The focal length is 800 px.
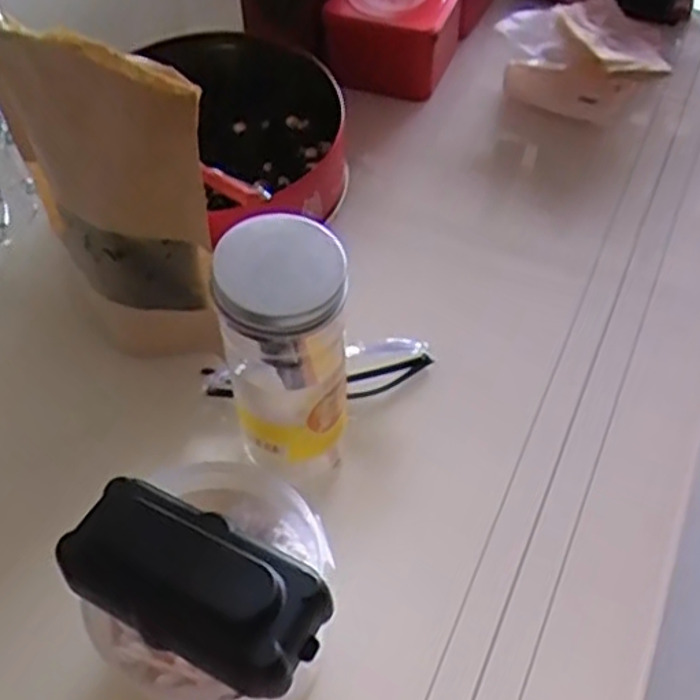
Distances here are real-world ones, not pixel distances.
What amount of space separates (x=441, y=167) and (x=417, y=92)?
122mm

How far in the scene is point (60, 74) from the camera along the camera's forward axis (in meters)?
0.361

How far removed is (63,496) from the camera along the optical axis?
52.0cm

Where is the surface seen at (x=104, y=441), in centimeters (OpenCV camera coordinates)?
(-16.0, 6.0, 51.8)

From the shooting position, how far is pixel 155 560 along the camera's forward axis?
1.009ft

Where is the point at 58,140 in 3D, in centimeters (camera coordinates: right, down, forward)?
(-14.4, -10.3, 38.8)

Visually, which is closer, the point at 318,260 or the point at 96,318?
the point at 318,260

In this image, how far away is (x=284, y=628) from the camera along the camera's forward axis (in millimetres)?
294

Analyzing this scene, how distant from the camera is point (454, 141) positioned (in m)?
0.715

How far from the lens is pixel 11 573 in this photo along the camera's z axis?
518mm

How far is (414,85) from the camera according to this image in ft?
2.064

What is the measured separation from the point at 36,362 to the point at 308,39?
1.069 feet

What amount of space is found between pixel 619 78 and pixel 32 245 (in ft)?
1.427

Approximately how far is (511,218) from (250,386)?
458 millimetres

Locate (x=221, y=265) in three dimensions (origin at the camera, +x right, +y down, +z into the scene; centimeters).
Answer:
(-5.3, -3.5, 33.0)

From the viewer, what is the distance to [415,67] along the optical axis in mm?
622

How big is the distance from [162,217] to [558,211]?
17.50 inches

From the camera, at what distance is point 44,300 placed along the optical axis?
51.2 centimetres

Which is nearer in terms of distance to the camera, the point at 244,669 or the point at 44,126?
the point at 244,669

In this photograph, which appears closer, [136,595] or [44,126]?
[136,595]

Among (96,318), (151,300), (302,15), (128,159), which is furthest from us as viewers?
(302,15)

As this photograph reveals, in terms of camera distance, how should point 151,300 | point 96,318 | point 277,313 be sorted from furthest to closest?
point 96,318 > point 151,300 > point 277,313

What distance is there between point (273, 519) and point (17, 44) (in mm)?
253
